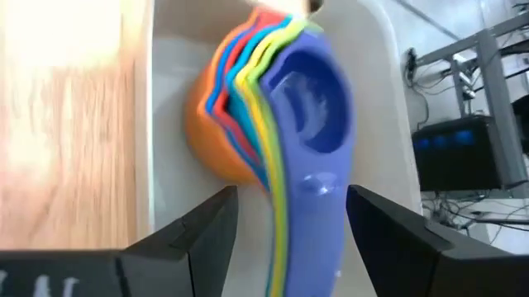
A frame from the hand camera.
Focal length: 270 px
**Question:** is the blue cup at (314, 98) on the gripper's right side
True or false?
**Answer:** true

**Question:** How far up or down in the gripper frame must the TCP shift to be aligned with the blue cup at (314, 98)?
**Answer:** up: 36 mm

**Question:** How far ahead of the fingertips is the blue cup at (314, 98), measured along the gripper's pointing direction?
**Answer:** 20 mm

**Question:** What's the sideways correction so the jaws line up with the measuring cups at (273, 124)?
**Answer:** left: 8 mm

**Question:** Which vertical way does the arm shift, in its camera's picture, to aim straight at the measuring cups at (273, 124)?
**Answer:** up

